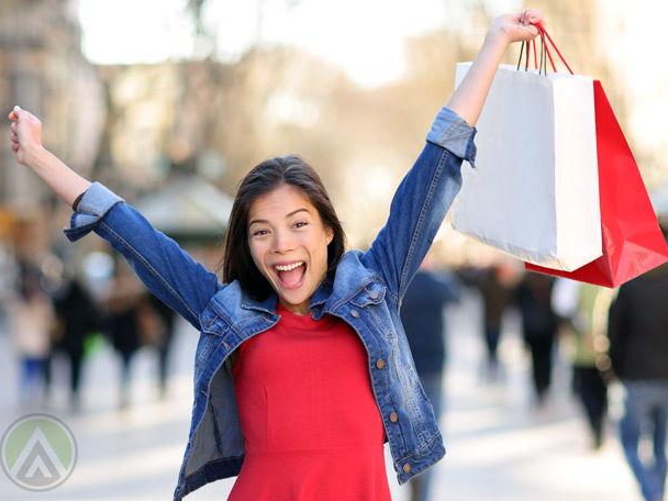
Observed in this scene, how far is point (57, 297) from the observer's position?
13.1m

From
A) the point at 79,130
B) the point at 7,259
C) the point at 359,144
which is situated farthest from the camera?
the point at 359,144

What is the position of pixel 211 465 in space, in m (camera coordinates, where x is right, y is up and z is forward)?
(-0.32, -0.57, 2.63)

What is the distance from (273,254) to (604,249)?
0.88 metres

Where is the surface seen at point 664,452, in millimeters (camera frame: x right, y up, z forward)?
(2173, -1327, 6495)

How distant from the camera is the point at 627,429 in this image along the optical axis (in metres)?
6.52

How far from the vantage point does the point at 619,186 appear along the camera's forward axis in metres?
2.65

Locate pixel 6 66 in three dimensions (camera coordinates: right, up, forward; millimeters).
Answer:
(-14604, 8195, 44177)

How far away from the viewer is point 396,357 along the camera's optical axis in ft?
8.20

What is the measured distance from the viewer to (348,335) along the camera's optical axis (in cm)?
251

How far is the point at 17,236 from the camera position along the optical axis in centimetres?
4580

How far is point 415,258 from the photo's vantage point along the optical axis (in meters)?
2.55

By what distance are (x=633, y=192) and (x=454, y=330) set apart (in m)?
24.1

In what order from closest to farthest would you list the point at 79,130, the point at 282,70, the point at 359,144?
1. the point at 282,70
2. the point at 79,130
3. the point at 359,144

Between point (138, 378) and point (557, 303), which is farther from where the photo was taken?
point (138, 378)

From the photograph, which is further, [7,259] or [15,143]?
[7,259]

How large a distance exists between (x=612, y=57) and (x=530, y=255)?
2682 cm

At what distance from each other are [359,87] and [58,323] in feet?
181

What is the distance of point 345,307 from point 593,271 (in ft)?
2.32

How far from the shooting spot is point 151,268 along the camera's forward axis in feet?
8.24

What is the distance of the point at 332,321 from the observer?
2.55 metres

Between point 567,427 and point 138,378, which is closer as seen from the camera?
point 567,427

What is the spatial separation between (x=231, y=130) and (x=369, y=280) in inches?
1229
